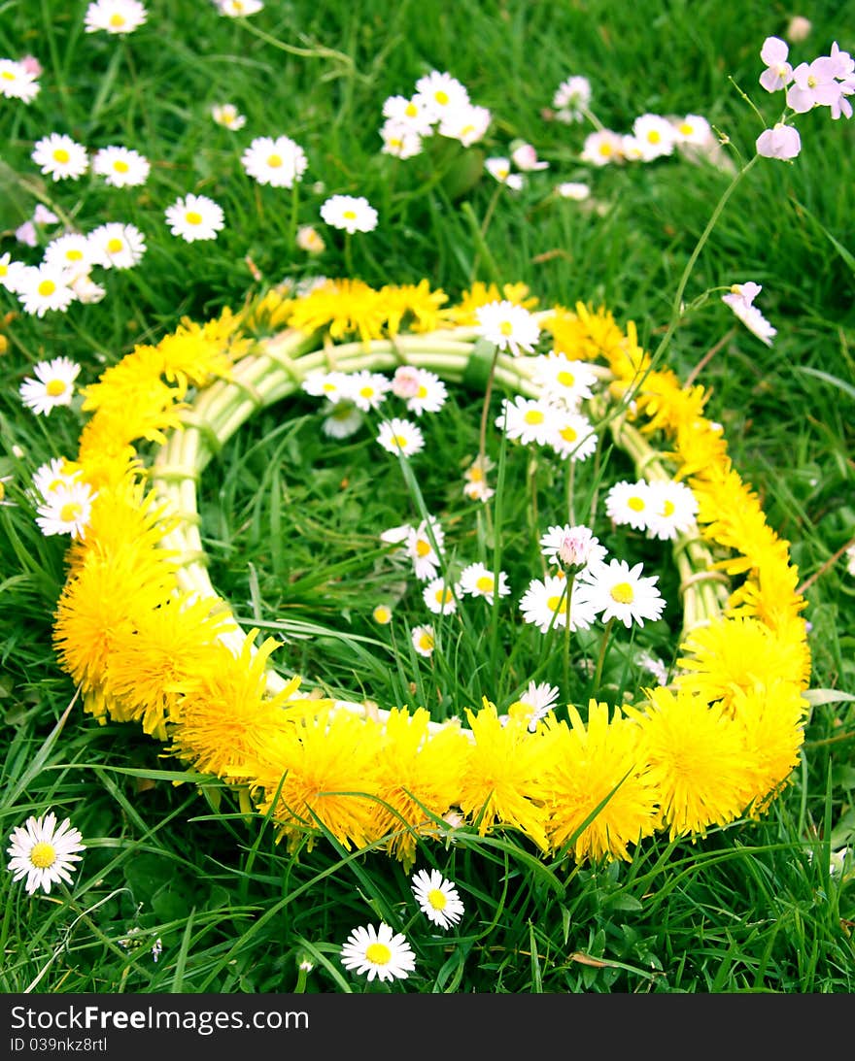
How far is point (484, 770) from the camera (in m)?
0.481
